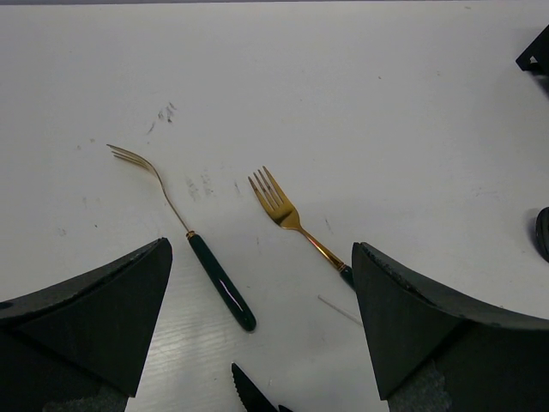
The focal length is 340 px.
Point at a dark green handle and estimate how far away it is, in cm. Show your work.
Position in the image: (235, 302)
Endpoints: (188, 232), (253, 330)
Span in pixels = sqrt((253 - 188)**2 + (330 - 232)**2) = 118 px
Real span ~ 8.9 cm
Depth = focal length * real span / span in pixels = 340 * 8.9 / 118 = 25.6 cm
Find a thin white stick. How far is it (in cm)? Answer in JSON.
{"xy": [344, 312], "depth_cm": 26.1}
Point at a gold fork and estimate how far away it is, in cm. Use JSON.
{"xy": [275, 202], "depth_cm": 29.2}
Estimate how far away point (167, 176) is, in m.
0.293
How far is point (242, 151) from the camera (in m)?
0.315
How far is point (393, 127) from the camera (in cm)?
35.6
